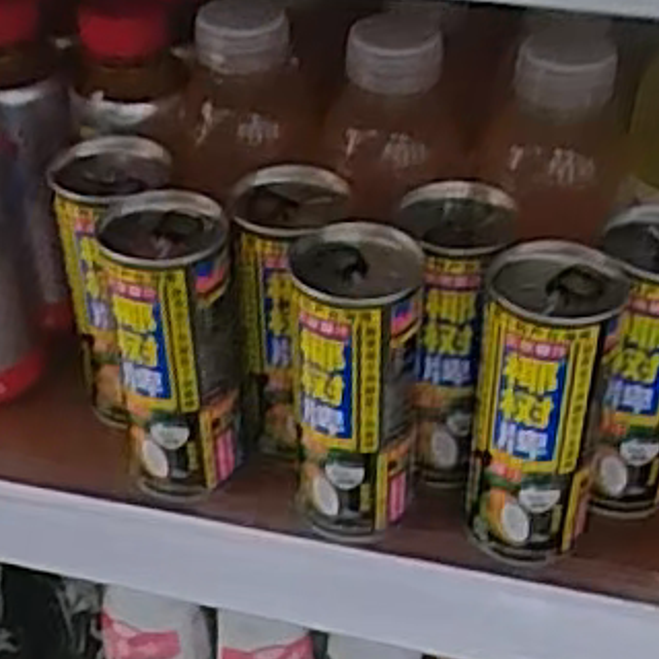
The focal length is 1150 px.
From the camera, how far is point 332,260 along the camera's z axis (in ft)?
1.500

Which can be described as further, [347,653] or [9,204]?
[347,653]

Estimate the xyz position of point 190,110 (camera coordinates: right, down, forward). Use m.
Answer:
(-0.062, -0.098, 0.519)

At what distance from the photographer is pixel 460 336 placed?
18.85 inches

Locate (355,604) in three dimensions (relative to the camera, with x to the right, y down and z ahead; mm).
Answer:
(11, 122, 505)

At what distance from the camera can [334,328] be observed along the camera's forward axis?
1.433ft

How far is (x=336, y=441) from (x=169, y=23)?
0.208 meters

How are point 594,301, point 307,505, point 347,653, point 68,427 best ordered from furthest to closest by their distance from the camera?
point 347,653
point 68,427
point 307,505
point 594,301

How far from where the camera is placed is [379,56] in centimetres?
46.8

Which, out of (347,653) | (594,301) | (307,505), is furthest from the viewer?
(347,653)

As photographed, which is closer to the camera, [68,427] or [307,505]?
[307,505]

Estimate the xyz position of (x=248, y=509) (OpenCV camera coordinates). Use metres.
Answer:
(-0.037, 0.081, 0.518)

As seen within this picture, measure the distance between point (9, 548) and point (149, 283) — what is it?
0.168 m

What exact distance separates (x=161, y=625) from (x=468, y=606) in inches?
9.40

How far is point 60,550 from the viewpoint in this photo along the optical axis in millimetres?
531

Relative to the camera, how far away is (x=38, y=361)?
60.0cm

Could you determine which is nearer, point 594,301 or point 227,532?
point 594,301

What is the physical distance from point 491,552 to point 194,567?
134mm

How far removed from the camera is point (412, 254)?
0.457 metres

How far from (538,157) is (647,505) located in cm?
16.1

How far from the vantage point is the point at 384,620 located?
50.2 cm

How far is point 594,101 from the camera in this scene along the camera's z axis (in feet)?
1.533

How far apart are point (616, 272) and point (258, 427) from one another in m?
0.182
